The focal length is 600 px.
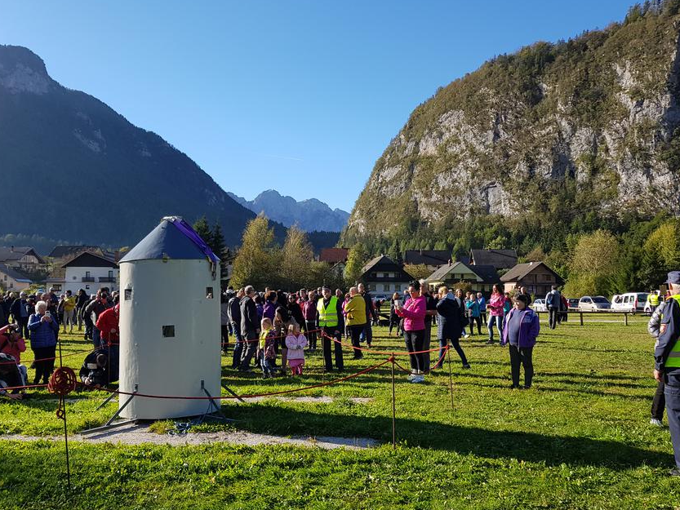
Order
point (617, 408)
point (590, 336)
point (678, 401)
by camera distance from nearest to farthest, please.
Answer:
point (678, 401)
point (617, 408)
point (590, 336)

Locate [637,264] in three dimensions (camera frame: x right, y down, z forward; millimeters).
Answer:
(29427, 1007, 61153)

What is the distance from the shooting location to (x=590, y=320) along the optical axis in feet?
127

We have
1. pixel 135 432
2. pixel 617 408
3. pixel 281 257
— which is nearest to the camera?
pixel 135 432

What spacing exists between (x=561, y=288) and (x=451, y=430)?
75710 millimetres

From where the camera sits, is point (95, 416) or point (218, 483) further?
point (95, 416)

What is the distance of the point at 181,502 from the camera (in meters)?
5.87

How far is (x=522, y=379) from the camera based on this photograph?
13570 mm

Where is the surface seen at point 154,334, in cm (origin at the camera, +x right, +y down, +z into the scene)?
(-279, 119, 897)

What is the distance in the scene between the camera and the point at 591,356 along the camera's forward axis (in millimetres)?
17641

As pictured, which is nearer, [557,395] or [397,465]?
[397,465]

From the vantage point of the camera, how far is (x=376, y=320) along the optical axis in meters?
30.6

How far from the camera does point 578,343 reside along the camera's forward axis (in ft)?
71.7

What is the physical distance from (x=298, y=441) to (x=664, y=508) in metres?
4.35

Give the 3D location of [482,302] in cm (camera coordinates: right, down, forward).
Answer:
(624, 210, 2684)

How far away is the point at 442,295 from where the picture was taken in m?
19.4

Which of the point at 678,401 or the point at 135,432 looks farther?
the point at 135,432

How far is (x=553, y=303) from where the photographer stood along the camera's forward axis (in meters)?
28.7

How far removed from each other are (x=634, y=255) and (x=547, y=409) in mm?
57967

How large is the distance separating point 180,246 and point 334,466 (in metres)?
4.28

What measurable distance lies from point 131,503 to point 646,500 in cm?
501

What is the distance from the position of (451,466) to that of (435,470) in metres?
0.26

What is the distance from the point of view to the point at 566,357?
1744 cm
